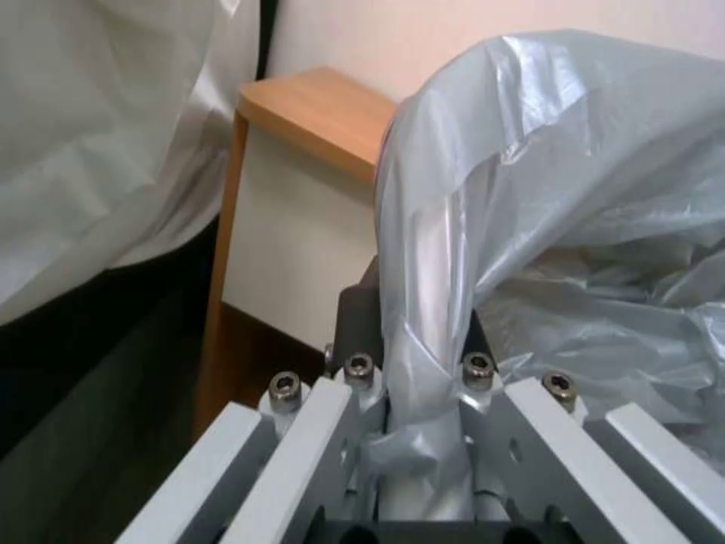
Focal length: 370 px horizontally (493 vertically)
1. ok so pixel (297, 149) and pixel (121, 421), which one is further away from the camera in this shot
pixel (121, 421)
2. What's the depth to pixel (362, 170)? Give it in inches. Number only.
11.6
3. Estimate how far from the lens pixel (97, 29) is. Give it in inches. Number only.
6.4
4. Depth reading at pixel (32, 265)? Give it in inches. Number only.
6.7
5. Work out which of pixel (294, 270) and pixel (327, 44) is closer to the camera.
pixel (294, 270)
